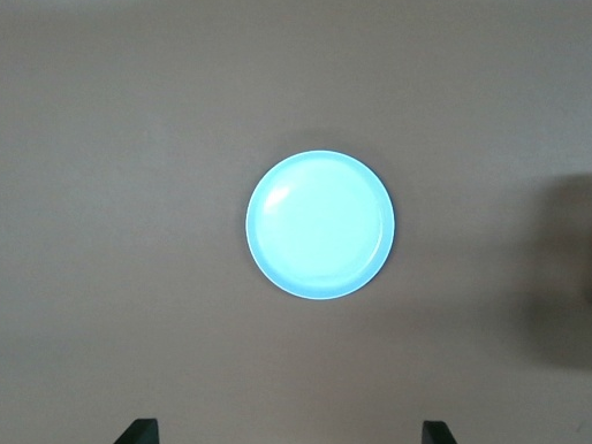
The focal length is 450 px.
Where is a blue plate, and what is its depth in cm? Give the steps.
Pixel: (320, 212)
Edges: (247, 224), (394, 224)
Span in the image = 394 - 247 = 147 px
Physical span ~ 18.6 cm
Distance = focal length * physical span / span in the image = 450 * 18.6 / 147 = 56.9 cm
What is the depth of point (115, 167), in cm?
57.4
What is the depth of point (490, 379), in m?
0.602
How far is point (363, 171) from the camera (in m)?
0.554
